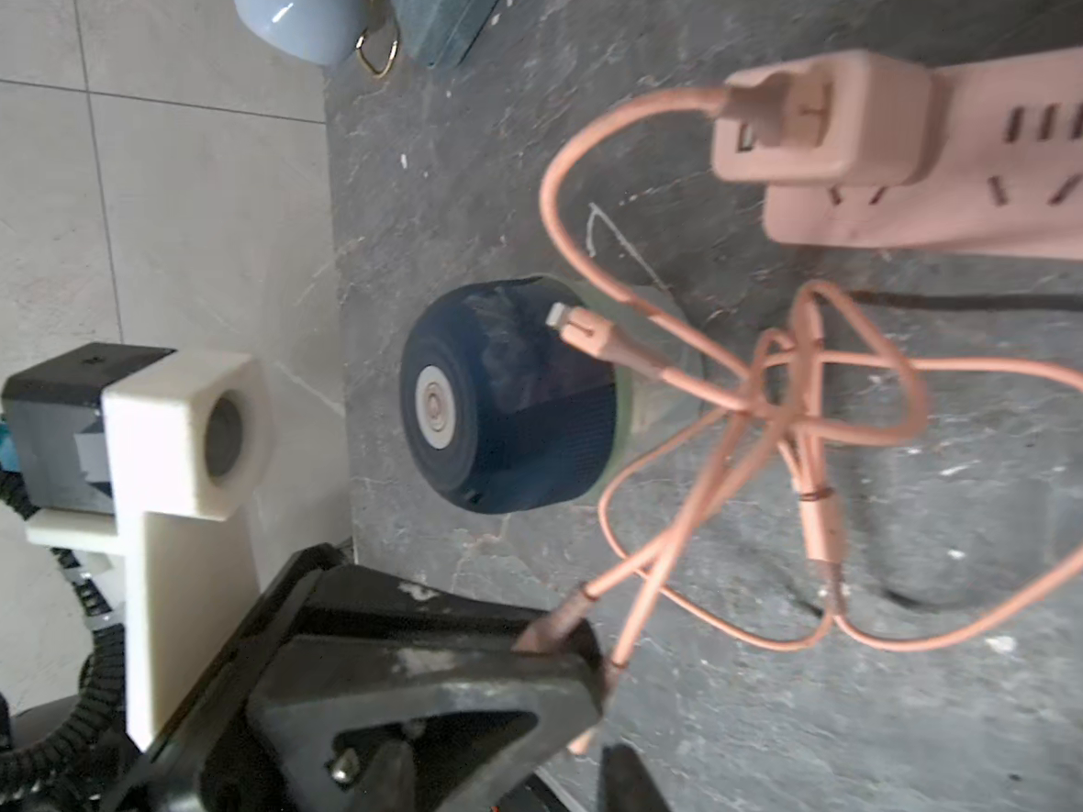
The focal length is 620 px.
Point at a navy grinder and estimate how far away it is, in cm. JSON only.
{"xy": [509, 395], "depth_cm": 21.3}
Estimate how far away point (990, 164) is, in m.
0.16
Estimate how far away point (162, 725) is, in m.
0.15
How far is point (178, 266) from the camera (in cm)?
58.2
